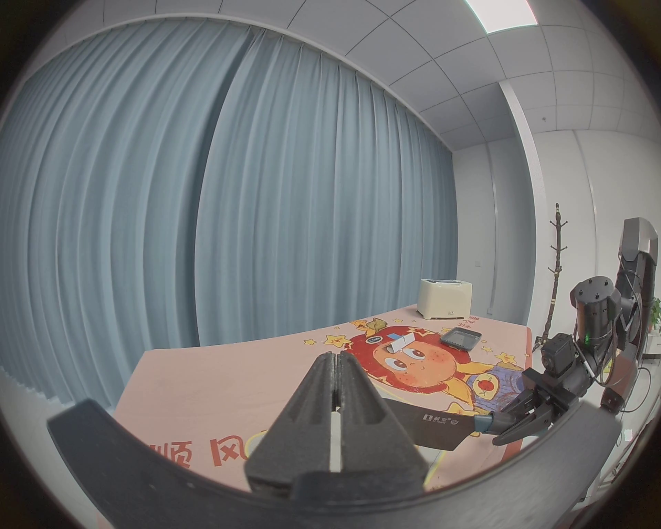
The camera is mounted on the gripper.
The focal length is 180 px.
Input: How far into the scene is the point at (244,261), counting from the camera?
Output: 35.3 inches
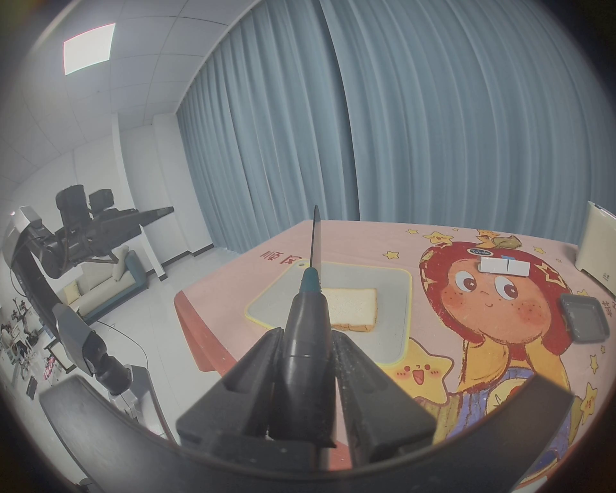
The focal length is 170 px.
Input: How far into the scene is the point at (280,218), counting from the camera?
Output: 63.7 inches
